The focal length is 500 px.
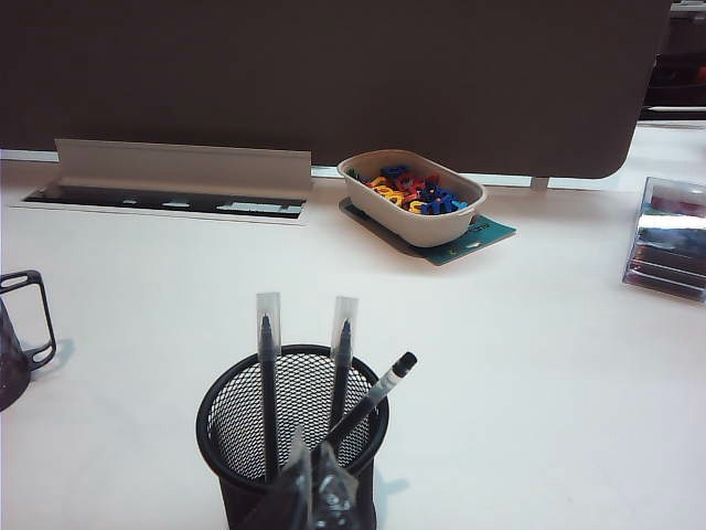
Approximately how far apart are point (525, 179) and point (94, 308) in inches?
22.69

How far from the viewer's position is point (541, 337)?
0.436 meters

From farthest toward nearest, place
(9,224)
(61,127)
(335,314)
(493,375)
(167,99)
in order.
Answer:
1. (61,127)
2. (167,99)
3. (9,224)
4. (335,314)
5. (493,375)

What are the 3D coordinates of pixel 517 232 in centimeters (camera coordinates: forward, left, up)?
(60.2, -19.0, 3.7)

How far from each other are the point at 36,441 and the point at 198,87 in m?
0.494

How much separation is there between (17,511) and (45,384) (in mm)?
110

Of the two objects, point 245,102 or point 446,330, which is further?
point 245,102

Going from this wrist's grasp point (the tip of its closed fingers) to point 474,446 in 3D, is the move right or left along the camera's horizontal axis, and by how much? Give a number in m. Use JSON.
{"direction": "right", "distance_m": 0.087}

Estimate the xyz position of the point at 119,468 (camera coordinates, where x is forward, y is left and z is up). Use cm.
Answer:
(32.2, 15.3, -13.1)

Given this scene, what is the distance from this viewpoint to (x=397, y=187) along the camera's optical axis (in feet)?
2.022

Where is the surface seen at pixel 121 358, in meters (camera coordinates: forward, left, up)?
(0.410, 0.193, -0.077)

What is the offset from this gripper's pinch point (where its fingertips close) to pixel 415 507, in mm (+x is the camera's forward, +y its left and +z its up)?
(206, -42, -109)

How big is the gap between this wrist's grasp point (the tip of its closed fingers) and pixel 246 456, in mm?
208

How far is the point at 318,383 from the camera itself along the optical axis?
283 millimetres

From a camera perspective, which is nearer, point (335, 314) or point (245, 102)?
point (335, 314)

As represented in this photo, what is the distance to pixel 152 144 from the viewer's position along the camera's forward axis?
700 millimetres

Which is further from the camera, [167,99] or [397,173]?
[167,99]

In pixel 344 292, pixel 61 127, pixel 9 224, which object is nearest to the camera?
pixel 344 292

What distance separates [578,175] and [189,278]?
518 mm

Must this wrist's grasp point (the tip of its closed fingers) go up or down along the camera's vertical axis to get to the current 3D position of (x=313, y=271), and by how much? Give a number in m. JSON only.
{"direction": "up", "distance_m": 0.029}

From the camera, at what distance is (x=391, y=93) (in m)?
0.652

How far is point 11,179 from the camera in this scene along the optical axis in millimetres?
728

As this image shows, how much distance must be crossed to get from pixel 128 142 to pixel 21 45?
0.188 metres

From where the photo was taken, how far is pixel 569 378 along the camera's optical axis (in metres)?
0.394

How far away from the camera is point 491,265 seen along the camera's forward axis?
1.761 ft

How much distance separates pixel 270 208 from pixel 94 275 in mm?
225

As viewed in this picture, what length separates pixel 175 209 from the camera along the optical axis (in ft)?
2.128
